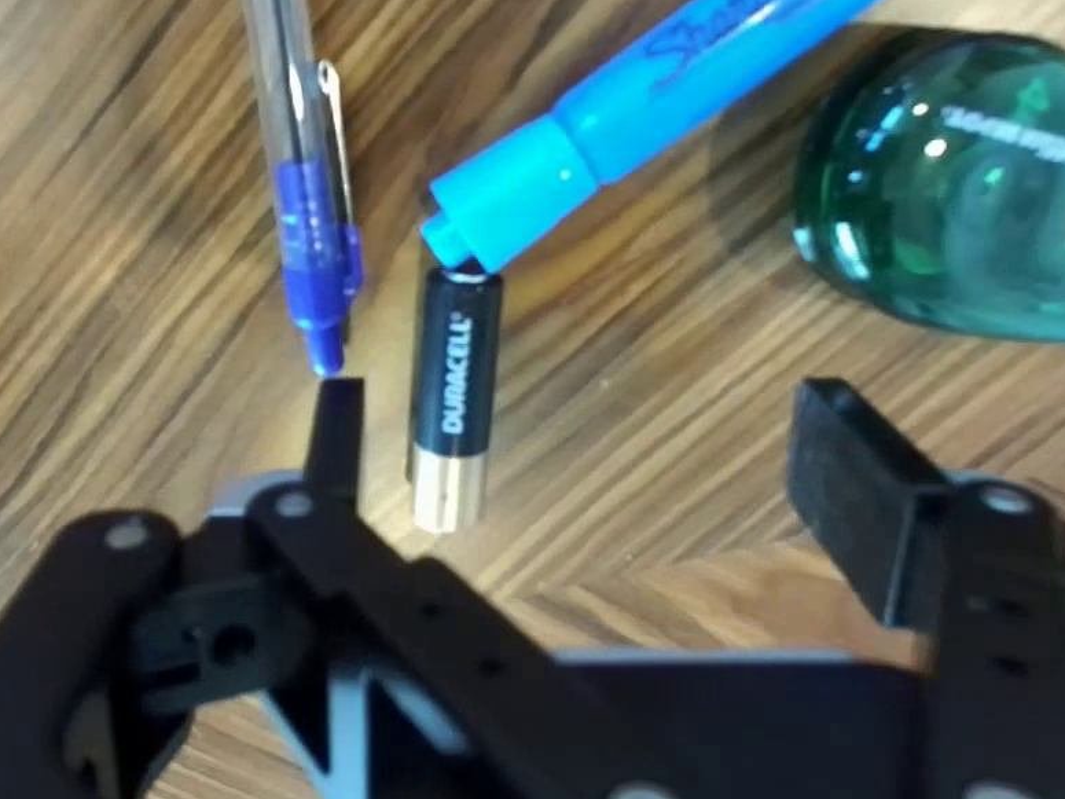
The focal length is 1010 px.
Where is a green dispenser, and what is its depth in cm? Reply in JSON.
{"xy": [953, 187], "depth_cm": 16.8}
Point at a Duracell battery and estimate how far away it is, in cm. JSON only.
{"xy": [455, 387], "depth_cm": 18.2}
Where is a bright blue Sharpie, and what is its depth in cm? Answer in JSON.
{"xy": [735, 48], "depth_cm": 16.0}
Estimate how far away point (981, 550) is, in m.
0.10
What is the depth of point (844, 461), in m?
0.15
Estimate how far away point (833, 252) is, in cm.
17.7
